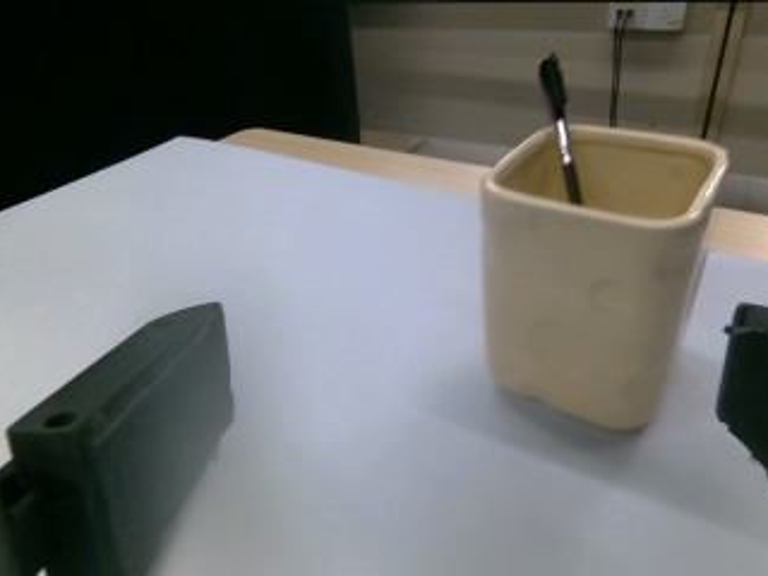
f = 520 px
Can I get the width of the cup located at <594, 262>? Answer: 8.0 cm
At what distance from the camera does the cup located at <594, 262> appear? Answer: 18.3 cm
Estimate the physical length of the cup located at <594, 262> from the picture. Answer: 12.6 cm
